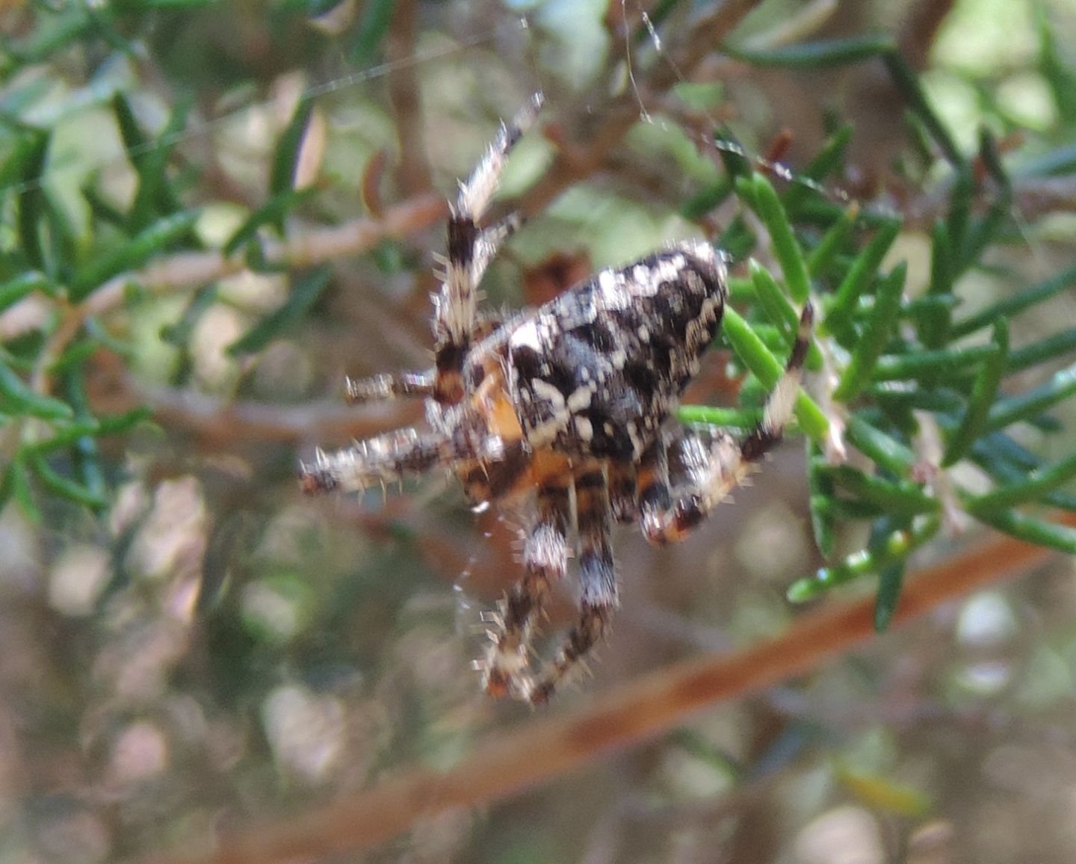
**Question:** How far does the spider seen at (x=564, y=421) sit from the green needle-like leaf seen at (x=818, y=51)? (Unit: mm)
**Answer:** 19 mm.

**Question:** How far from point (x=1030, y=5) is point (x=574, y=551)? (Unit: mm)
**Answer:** 36 mm.

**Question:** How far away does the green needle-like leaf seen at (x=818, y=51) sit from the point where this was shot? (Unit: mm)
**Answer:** 56 mm.

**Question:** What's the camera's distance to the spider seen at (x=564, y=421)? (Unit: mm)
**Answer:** 61 mm.

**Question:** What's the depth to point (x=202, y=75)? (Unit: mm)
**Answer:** 68 mm.

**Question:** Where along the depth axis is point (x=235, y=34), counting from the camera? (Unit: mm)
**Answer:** 68 mm.

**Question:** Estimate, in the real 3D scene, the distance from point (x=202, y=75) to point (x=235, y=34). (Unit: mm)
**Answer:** 3 mm.

